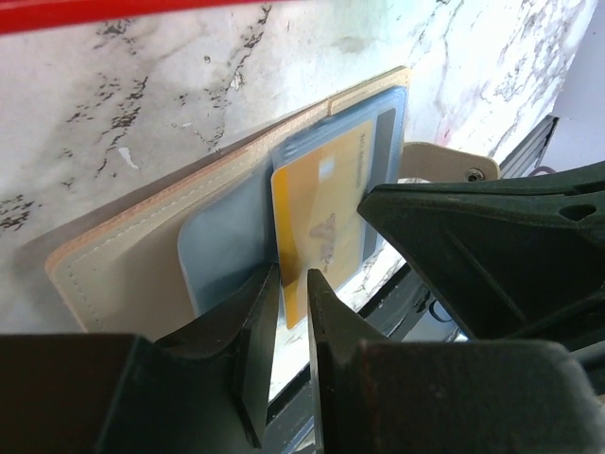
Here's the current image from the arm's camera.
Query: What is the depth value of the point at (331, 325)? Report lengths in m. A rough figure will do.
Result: Seen from the camera, the point at (331, 325) lies at a depth of 0.09 m.
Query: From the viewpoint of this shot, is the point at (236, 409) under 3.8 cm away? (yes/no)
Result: No
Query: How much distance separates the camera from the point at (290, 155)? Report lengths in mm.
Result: In this image, the depth of the point at (290, 155) is roughly 121 mm.
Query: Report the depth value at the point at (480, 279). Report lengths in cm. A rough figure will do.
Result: From the lens, the point at (480, 279) is about 15 cm away.
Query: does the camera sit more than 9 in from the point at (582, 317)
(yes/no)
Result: No
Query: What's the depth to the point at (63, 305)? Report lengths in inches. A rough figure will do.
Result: The estimated depth of the point at (63, 305) from the camera is 4 in.
